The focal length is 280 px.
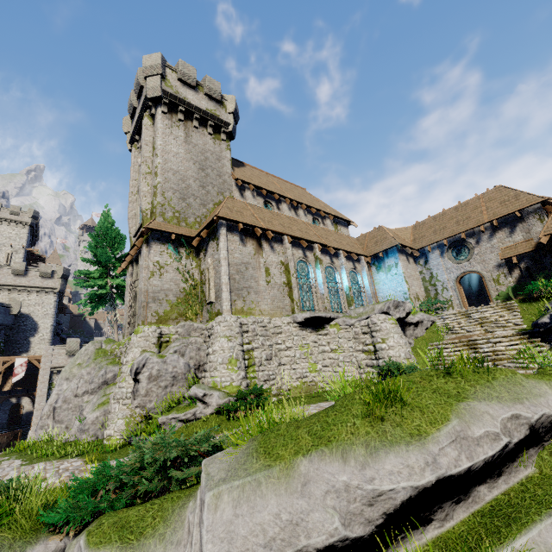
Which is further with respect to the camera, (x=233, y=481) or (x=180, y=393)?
(x=180, y=393)

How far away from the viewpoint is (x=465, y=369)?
5176 millimetres

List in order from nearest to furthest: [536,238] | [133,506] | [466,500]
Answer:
1. [466,500]
2. [133,506]
3. [536,238]

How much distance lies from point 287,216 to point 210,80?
12.9m

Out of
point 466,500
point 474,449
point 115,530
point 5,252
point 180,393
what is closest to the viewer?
point 474,449

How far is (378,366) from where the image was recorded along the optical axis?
1380 centimetres

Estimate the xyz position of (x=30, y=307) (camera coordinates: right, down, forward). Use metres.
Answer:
(-35.20, 4.52, 39.59)

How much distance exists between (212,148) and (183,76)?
562 cm

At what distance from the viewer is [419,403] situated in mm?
4527

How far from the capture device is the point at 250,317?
15.2 meters

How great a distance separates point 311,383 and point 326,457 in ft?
36.7

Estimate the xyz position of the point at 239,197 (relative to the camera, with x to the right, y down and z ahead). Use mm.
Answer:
(-2941, -6262, 22141)

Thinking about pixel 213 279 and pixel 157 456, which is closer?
pixel 157 456

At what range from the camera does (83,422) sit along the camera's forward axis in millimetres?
12711

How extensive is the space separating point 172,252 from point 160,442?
12886 mm

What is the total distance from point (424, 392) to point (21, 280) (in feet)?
172

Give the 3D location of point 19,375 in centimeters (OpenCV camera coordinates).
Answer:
(-3039, 1180, 3269)

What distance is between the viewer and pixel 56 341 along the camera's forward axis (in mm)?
56500

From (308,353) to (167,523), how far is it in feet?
37.8

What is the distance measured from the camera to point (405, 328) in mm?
17000

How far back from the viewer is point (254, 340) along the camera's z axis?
14.5m

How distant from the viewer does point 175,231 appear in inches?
679

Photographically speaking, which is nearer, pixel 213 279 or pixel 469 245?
pixel 213 279
